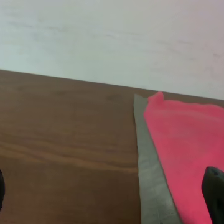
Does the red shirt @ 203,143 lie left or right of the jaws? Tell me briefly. Easy: right.
